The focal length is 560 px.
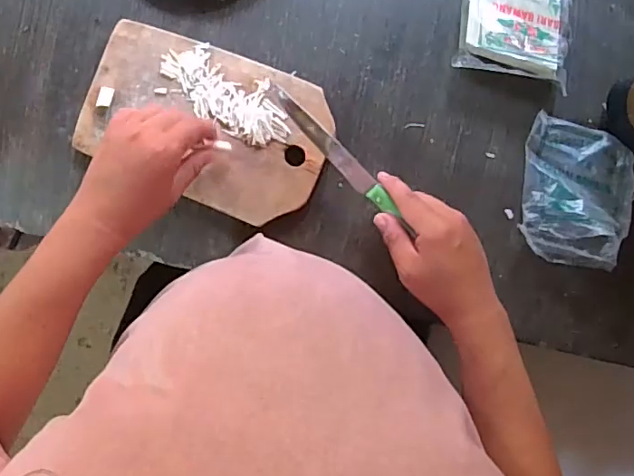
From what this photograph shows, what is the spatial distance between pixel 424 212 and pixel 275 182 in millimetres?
163

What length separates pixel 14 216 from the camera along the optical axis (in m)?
0.61

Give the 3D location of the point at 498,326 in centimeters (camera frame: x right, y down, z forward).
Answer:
(17.4, 7.9, 50.0)

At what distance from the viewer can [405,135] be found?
593mm

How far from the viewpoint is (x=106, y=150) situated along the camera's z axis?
47.6 centimetres

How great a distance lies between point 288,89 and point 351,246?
0.586ft

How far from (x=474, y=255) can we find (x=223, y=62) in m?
0.32

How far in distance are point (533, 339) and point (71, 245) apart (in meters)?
0.50

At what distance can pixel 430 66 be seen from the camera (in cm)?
58.4

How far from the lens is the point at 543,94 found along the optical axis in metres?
0.59

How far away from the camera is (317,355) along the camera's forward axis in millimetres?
354

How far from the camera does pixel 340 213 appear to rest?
60.1 cm

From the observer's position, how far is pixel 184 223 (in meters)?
0.60

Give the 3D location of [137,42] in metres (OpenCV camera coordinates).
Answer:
(-0.191, -0.221, 0.570)

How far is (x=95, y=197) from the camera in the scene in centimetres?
45.0

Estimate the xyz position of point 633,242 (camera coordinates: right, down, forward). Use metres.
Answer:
(0.386, 0.001, 0.592)
